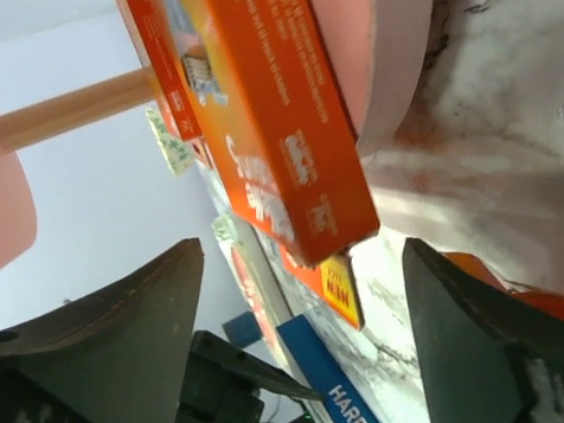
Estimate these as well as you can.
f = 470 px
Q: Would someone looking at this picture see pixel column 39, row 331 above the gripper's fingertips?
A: No.
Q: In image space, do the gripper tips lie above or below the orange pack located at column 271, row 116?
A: Below.
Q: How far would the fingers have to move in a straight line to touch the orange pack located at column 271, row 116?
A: Approximately 4.9 cm.
